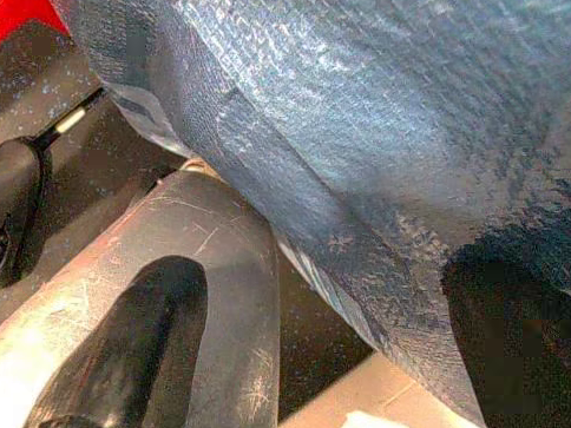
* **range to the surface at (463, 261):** 10 cm.
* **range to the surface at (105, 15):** 15 cm.
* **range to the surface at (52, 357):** 10 cm.
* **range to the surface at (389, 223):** 11 cm.
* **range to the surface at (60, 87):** 55 cm.
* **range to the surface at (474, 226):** 9 cm.
